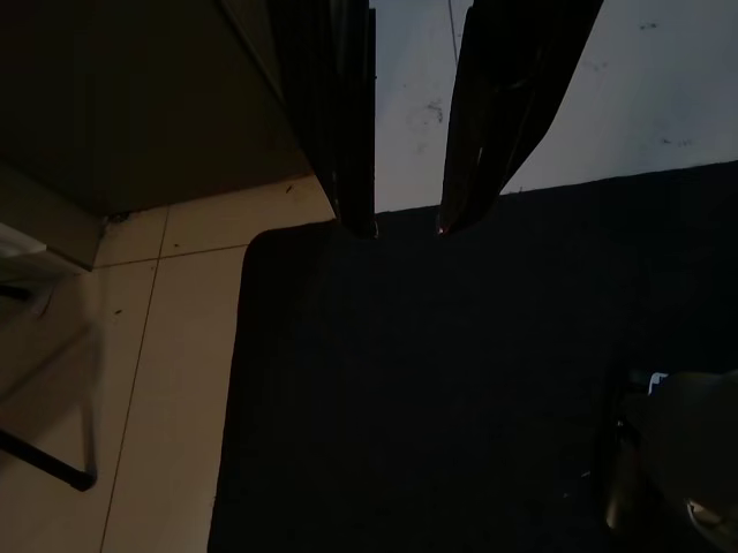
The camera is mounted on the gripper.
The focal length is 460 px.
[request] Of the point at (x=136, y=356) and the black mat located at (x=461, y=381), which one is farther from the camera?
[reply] The point at (x=136, y=356) lies farther out.
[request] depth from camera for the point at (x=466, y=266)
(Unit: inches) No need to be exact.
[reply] 26 in or so.
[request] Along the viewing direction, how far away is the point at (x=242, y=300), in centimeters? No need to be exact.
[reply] Close to 78 cm.
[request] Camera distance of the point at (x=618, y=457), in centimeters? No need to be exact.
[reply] Estimated at 51 cm.
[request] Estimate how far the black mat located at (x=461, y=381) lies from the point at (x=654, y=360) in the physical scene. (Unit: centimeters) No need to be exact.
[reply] I'd say 23 cm.
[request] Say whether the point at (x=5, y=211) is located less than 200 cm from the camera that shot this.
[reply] yes
